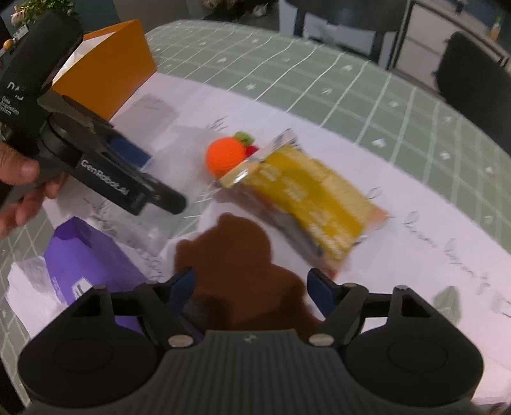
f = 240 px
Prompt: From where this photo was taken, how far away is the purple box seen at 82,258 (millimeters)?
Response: 132 mm

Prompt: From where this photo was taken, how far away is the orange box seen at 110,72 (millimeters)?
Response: 268 mm

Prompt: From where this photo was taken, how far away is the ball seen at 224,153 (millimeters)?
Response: 213 mm

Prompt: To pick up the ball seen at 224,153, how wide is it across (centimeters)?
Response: 3.9 cm

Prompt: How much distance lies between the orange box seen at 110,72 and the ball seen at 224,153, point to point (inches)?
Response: 10.0 in

